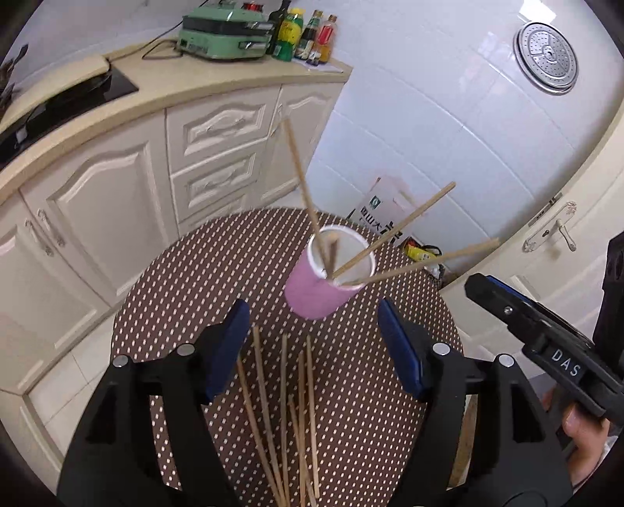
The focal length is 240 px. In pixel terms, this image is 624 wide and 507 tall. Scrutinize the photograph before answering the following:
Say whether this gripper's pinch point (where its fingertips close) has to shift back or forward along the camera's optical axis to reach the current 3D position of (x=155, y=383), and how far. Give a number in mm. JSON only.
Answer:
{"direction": "back", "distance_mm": 75}

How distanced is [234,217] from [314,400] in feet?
0.976

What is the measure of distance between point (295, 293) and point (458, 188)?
3.030 ft

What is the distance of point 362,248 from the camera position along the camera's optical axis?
0.284 m

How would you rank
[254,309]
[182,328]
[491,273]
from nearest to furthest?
[182,328]
[254,309]
[491,273]

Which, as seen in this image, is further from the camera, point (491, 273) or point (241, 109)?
point (491, 273)

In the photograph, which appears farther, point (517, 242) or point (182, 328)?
point (517, 242)

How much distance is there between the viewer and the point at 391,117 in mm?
904

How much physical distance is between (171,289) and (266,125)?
0.704 metres

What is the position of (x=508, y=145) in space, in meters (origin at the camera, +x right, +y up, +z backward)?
(0.756, 0.377, -0.646)

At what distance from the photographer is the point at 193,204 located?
0.774 metres

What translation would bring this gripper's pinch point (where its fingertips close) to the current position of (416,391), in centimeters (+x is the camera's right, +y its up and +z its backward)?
(3.2, -1.2, 7.1)

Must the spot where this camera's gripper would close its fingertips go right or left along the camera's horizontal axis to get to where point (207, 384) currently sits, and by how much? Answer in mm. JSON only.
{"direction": "left", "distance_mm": 33}

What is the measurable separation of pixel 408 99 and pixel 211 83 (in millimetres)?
758

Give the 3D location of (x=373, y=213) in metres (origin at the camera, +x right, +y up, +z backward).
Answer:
(0.263, 0.129, -1.031)

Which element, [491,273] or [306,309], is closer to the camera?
[306,309]

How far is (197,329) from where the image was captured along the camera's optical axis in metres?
0.262

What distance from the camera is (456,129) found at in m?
0.761

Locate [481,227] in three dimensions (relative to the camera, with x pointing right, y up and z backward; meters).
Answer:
(0.757, 0.066, -0.897)

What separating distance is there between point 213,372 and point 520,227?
3.844 ft

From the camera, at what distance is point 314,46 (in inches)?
30.32

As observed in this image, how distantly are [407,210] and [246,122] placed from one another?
691 mm

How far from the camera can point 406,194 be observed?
106.0 cm

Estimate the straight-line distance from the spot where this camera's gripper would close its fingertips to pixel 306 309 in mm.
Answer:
179

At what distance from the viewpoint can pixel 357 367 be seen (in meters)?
0.300

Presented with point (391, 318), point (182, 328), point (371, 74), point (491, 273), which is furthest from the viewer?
point (371, 74)

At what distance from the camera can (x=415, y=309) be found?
0.391 m
